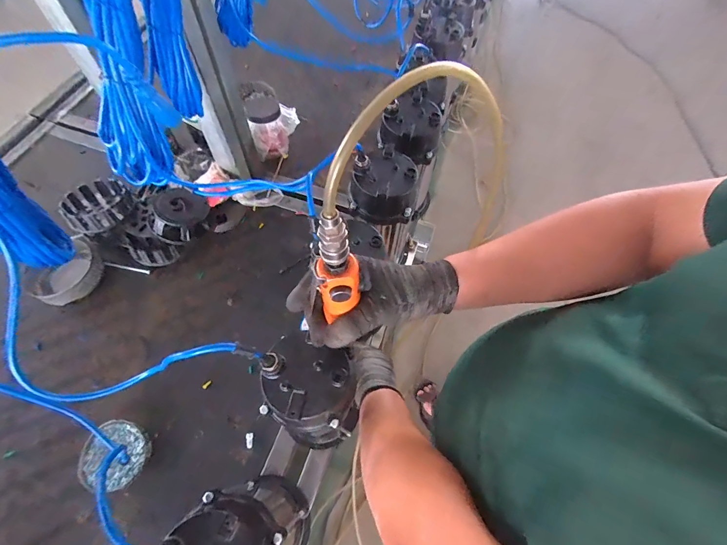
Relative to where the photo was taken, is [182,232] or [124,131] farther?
[182,232]

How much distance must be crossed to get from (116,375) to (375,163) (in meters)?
0.620

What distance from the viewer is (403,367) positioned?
143.3 cm

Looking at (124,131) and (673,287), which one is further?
(124,131)

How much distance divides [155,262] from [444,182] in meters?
1.779

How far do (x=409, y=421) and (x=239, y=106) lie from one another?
705mm

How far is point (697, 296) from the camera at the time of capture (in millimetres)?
246

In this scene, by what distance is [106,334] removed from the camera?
0.727 metres

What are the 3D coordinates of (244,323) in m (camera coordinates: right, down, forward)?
(-0.239, 0.103, 0.719)

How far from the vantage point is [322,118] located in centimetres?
117.2

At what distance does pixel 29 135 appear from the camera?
3.187 feet

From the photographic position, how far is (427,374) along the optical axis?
1433 mm

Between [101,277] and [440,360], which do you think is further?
[440,360]

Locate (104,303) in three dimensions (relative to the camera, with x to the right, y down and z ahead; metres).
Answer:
(-0.555, 0.066, 0.765)

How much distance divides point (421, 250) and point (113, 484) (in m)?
1.277

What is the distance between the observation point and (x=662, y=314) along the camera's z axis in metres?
0.262

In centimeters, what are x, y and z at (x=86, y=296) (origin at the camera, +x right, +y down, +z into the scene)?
(-57.7, 5.0, 74.2)

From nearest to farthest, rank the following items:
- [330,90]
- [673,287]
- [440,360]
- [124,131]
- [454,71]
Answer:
[454,71] < [673,287] < [124,131] < [330,90] < [440,360]

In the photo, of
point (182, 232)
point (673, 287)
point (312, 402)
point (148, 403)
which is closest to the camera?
point (673, 287)

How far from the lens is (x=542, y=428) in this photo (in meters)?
0.266

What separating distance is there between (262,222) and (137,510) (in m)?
0.592

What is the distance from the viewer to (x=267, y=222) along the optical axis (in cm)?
85.3

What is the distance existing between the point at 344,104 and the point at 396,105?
0.580 metres
